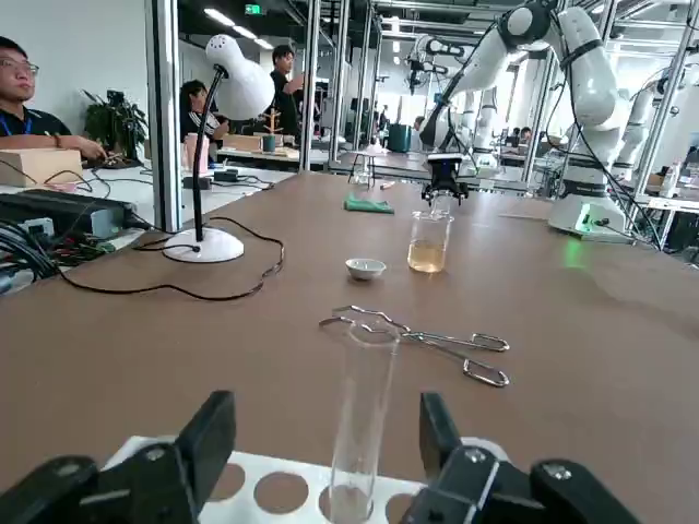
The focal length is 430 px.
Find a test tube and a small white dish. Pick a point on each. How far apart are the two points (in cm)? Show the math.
Test tube: at (372, 341), depth ≈ 14.5 cm
Small white dish: at (363, 268), depth ≈ 69.5 cm
Gap across the image ≈ 2.8 cm
Depth gap = 69.5 - 14.5 = 55.0 cm
Total distance = sqrt(gap across the image^2 + depth gap^2) = sqrt(2.8^2 + 55.0^2) = 55.1 cm
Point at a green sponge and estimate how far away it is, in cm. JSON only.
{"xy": [353, 204], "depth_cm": 125.9}
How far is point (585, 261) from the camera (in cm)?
95.2
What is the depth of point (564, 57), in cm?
112.7
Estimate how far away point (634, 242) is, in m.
1.175
